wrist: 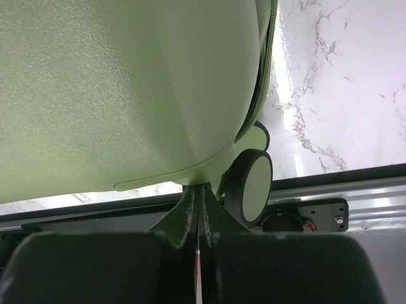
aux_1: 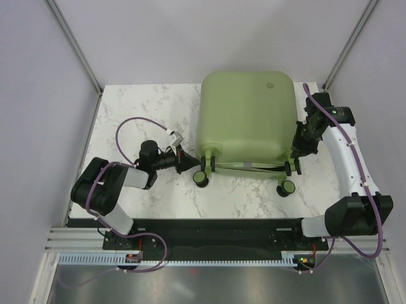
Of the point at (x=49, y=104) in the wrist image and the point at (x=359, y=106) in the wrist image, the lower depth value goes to the point at (x=49, y=104) in the wrist image.
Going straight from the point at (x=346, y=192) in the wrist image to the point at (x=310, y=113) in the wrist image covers 15 cm.
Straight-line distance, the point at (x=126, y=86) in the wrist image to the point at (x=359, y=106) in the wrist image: 29 cm.
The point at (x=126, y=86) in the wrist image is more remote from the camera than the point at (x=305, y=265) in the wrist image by 5 cm.
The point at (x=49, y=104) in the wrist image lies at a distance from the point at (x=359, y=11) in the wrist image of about 28 cm.
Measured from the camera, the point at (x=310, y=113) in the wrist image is 30 cm away.
